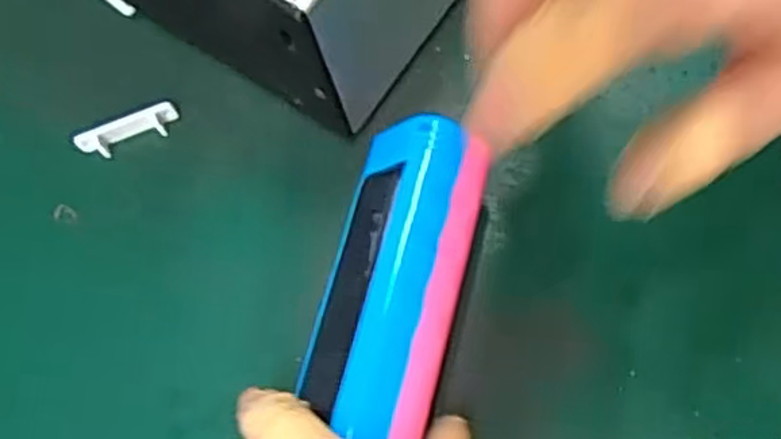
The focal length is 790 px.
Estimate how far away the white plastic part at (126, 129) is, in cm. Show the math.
Edges: (79, 151), (179, 112)
Physical size ≈ 4.0 cm
Apparent size = √((179 − 79)² + (151 − 112)²) = 107 px
Depth = focal length × physical size / apparent size = 790 × 4.0 / 107 = 29.5 cm
